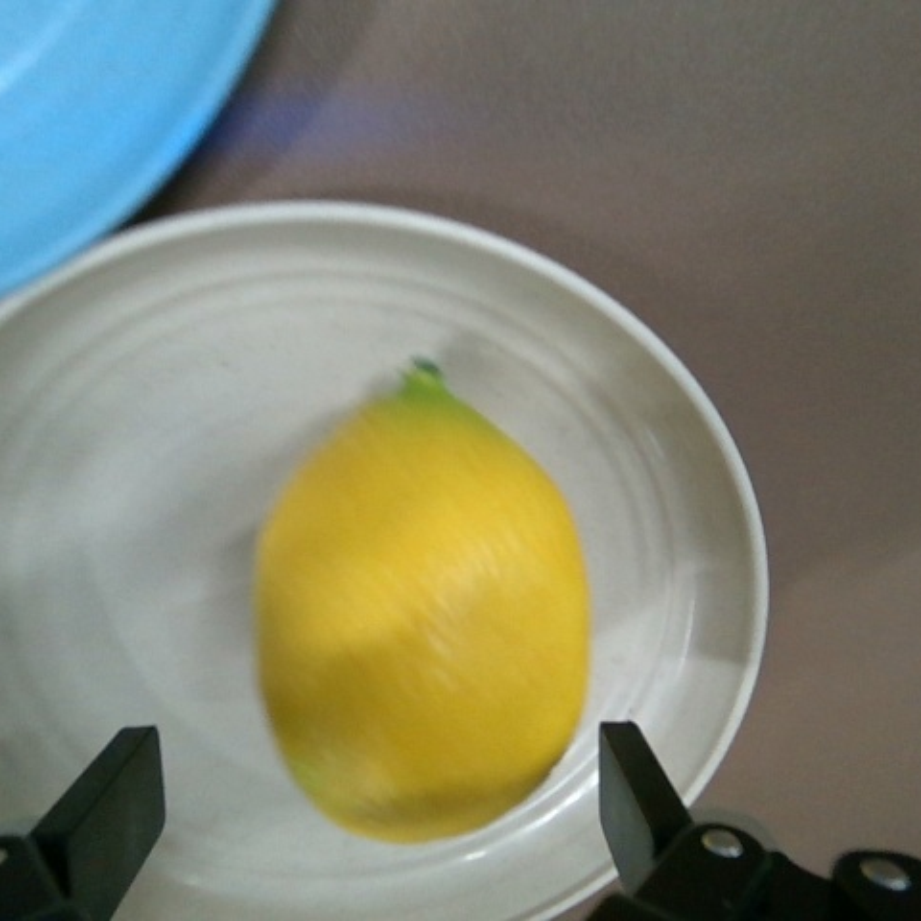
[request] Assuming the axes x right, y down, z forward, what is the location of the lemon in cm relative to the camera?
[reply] [-0.1, 2.6, 14.0]
